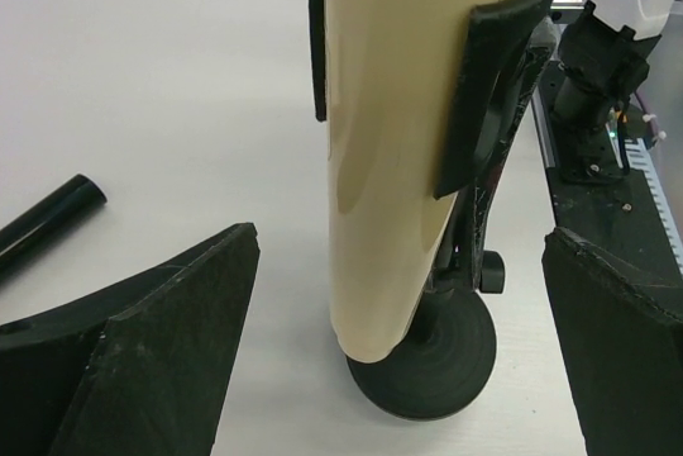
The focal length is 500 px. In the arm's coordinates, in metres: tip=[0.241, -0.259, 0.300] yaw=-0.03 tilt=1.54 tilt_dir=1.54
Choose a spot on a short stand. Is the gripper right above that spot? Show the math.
Short stand: at (439, 369)
Where the gripper would land: (374, 436)
Gap right in the picture ≈ 0.046 m
Gap up in the picture ≈ 0.039 m
Picture right, in the arm's axes = (cos(yaw), sin(yaw)) = (cos(-0.03), sin(-0.03)) = (1.000, -0.030)
Picture up, in the arm's axes = (-sin(yaw), cos(yaw)) = (0.030, 1.000)
Move = gap right * picture right + gap up * picture up = 0.046 * (1.000, -0.030) + 0.039 * (0.030, 1.000) = (0.047, 0.038) m
Goal = tip + move = (0.241, -0.259) + (0.047, 0.038) = (0.288, -0.221) m
Distance to move = sqrt(0.047^2 + 0.038^2) = 0.060 m
Lined up (within 0.02 m)? 0.060 >= 0.02, so no
